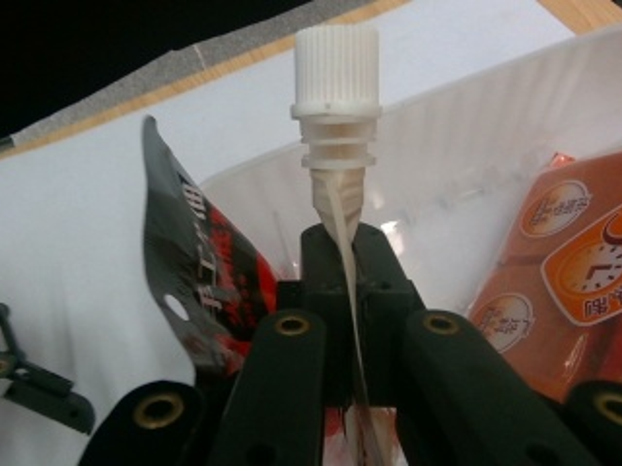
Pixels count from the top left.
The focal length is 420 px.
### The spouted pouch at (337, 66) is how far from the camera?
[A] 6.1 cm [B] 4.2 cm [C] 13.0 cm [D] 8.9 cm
D

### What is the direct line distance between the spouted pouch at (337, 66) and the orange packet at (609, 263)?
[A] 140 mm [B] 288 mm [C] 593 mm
A

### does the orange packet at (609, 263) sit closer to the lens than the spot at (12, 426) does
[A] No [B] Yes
B

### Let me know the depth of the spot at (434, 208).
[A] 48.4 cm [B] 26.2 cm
B

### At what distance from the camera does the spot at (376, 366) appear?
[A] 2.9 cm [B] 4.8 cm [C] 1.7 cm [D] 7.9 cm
D

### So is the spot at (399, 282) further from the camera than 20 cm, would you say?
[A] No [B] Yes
A

